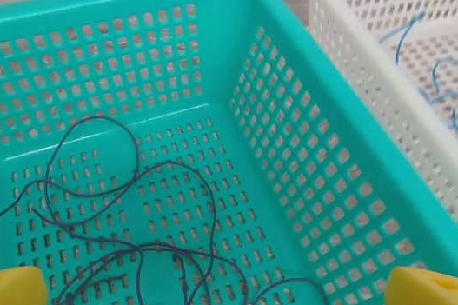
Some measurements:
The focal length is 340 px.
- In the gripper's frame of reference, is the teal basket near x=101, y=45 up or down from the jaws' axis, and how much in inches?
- 1.6 inches up
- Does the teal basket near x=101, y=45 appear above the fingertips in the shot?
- yes
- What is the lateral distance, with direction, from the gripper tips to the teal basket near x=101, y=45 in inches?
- 3.1 inches to the left
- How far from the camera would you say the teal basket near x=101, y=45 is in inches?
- ~9.4 inches
